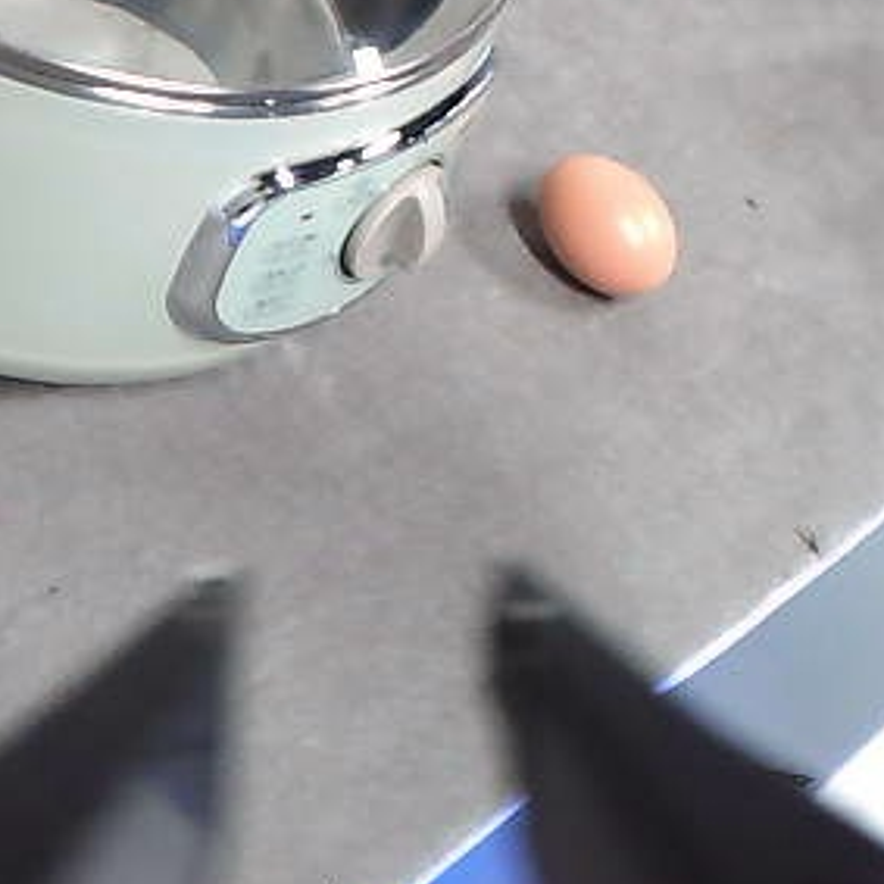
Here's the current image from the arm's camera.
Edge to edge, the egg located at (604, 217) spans 4.6 centimeters.
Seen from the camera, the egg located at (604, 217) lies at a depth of 51.3 centimeters.
